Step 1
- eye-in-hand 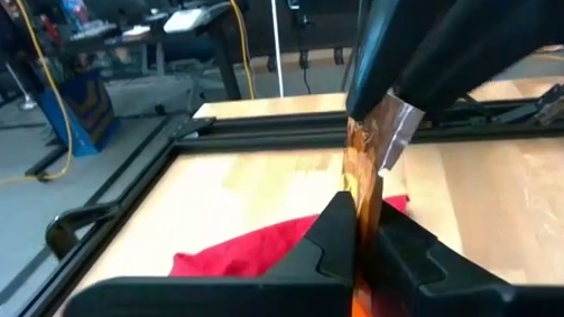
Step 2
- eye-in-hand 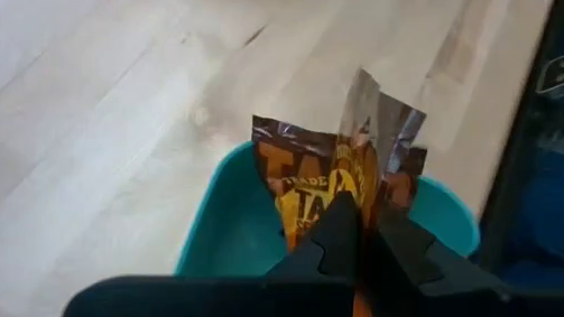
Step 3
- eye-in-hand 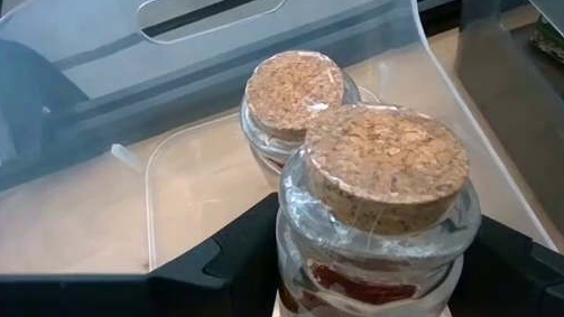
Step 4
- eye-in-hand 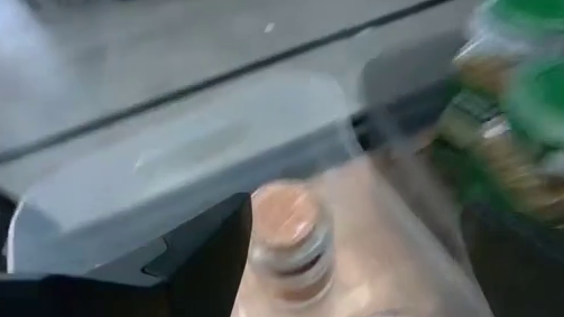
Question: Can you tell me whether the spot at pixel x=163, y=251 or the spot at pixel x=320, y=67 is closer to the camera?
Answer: spot at pixel x=163, y=251

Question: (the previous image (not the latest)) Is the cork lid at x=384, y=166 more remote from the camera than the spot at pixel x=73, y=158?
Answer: No.

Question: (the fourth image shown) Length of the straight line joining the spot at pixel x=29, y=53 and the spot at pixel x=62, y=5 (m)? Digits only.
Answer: 0.50

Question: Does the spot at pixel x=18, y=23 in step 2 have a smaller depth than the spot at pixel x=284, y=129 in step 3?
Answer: No.

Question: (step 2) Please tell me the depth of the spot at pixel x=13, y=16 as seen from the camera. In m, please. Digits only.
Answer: 0.25

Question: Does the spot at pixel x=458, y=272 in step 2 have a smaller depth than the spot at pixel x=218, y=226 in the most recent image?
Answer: Yes.

